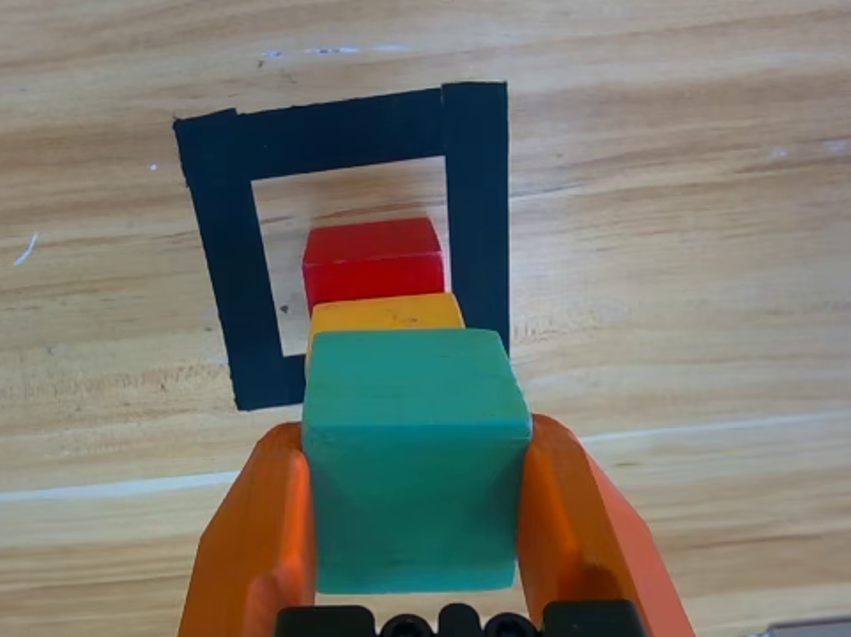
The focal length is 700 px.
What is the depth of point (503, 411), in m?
0.121
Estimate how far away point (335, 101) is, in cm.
21.1
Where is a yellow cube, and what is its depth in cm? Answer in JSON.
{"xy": [427, 310], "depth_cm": 18.8}
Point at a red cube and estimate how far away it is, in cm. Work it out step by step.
Pixel: (391, 257)
Edges: (303, 270), (441, 252)
Apparent span = sqrt((441 - 303)**2 + (270 - 252)**2) = 139 px
Real span ~ 3.9 cm
Distance from the camera = focal length * real span / apparent span = 700 * 3.9 / 139 = 19.6 cm
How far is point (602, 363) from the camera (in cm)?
25.5
